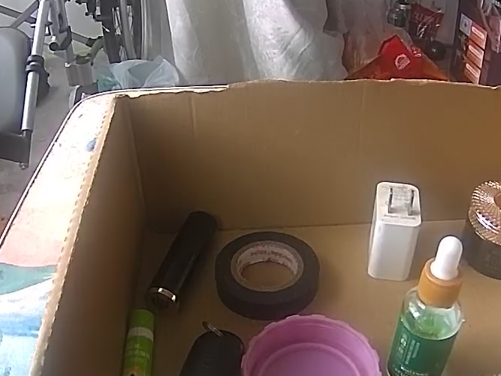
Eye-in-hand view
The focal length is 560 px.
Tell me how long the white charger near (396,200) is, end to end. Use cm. ~6.3 centimetres.
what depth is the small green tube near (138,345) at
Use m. ~0.309 metres.
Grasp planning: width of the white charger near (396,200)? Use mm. ~29 millimetres.
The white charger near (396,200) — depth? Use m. ~0.343 metres.
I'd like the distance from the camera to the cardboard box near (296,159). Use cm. ~36.6 centimetres.
